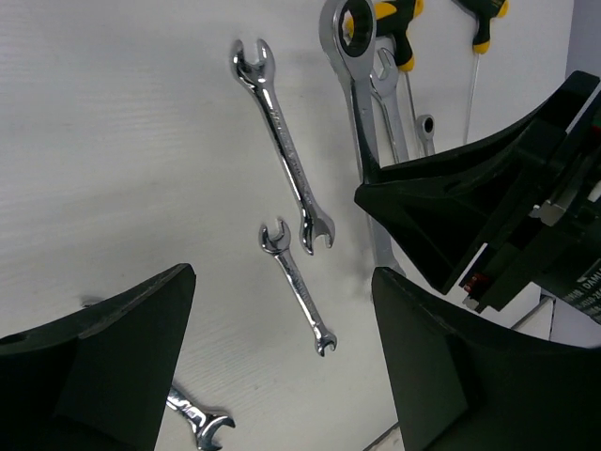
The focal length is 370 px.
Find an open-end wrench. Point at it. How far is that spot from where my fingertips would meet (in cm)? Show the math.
Where the fingertips would meet: at (283, 273), depth ≈ 14.9 cm
Open-end wrench: at (255, 77), depth ≈ 22.5 cm
Ahead = object depth − fingertip depth = 22.5 − 14.9 = 7.6 cm
Right of the fingertips ≈ -2.0 cm
Down from the fingertips ≈ -11.2 cm
Total distance = √(ahead² + right² + down²) = √(7.6² + (-2.0)² + (-11.2)²) = 13.7 cm
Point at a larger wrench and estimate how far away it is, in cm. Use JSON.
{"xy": [351, 60], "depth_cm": 18.0}
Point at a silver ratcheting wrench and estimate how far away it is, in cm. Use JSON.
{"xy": [205, 423], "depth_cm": 25.2}
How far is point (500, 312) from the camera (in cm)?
51.7
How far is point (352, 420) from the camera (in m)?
0.359
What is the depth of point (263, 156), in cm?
24.1
